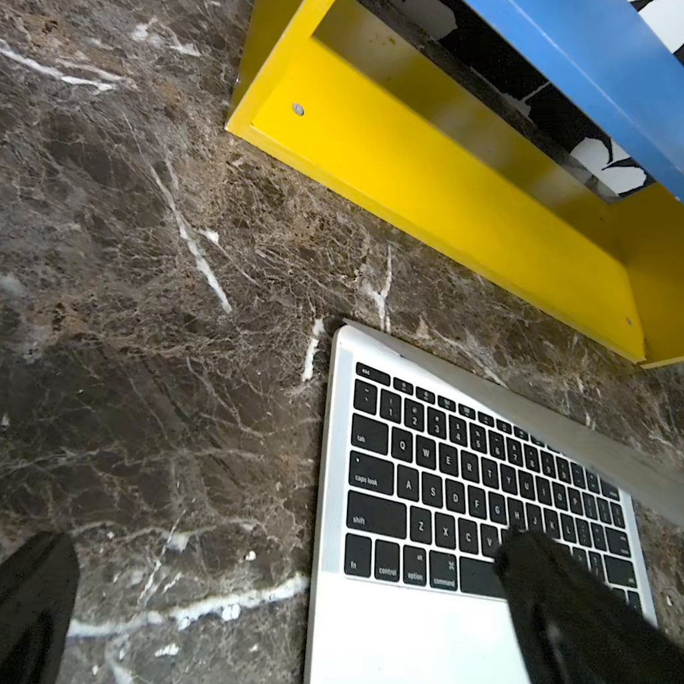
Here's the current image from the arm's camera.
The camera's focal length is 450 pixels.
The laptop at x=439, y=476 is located 0.197 m from the end effector's fingertips.
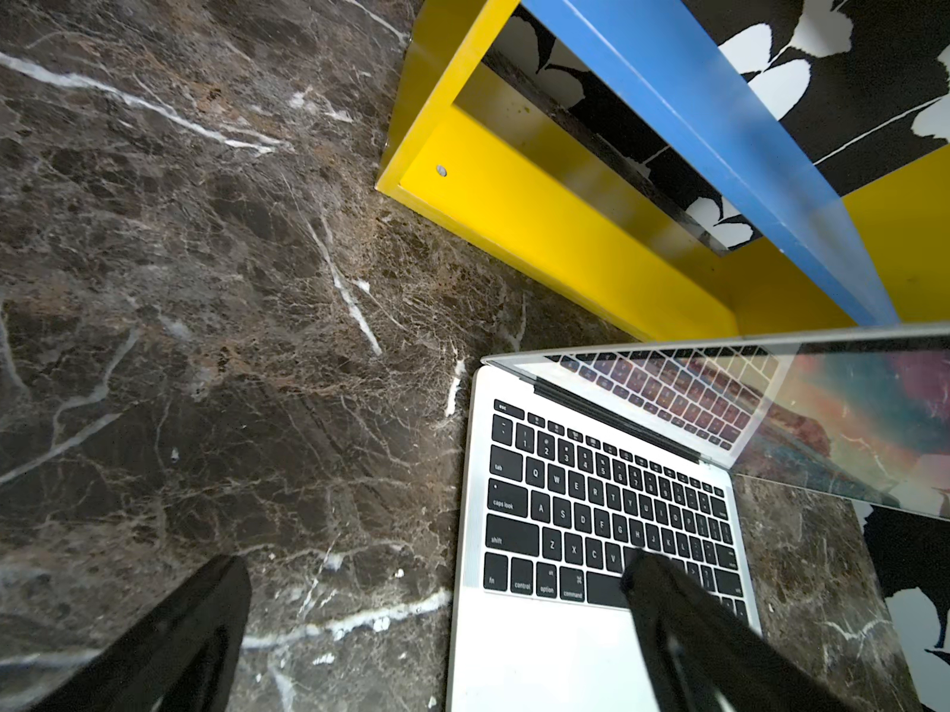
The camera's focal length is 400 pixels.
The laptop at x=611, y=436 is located 0.252 m from the end effector's fingertips.
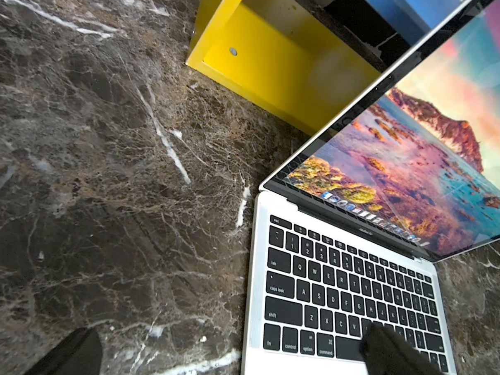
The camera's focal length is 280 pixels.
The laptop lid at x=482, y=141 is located 0.237 m from the end effector's fingertips.
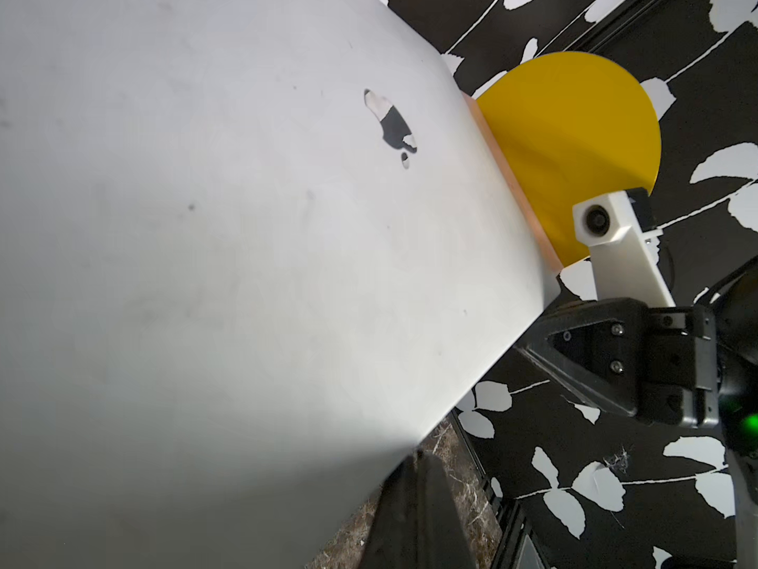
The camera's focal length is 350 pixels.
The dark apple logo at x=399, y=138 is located 0.117 m from the end effector's fingertips.
